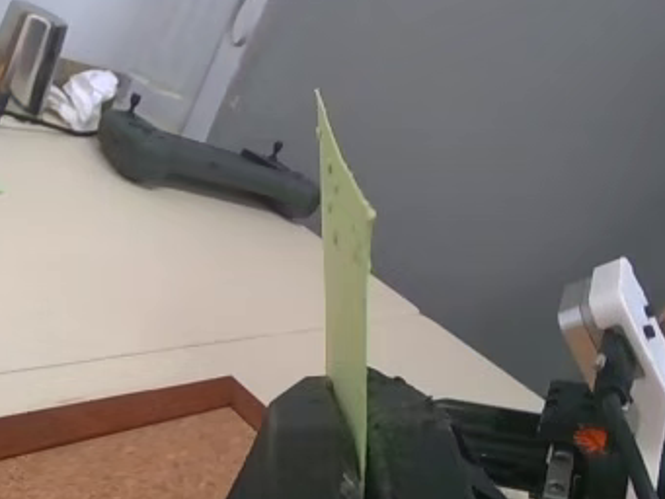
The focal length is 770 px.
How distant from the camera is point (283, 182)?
79.8cm

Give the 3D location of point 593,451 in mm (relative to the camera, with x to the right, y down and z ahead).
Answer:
(97, 76, 285)

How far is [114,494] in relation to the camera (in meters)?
0.247

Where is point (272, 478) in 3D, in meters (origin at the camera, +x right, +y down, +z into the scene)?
(-0.005, 0.021, 0.067)

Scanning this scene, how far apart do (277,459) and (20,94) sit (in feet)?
2.320

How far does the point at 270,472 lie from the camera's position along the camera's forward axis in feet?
0.224

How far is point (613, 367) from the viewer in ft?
0.877

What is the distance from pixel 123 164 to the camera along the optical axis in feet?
2.176

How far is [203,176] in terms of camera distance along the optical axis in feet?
2.419

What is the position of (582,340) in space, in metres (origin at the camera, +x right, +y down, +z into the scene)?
(0.088, 0.033, 0.276)

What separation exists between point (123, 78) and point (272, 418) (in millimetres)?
794

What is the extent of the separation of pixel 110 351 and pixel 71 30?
21.98 inches

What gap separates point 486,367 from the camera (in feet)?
2.263

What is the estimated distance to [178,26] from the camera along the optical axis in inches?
32.24

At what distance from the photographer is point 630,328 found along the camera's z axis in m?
0.268

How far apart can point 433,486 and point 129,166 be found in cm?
63.0
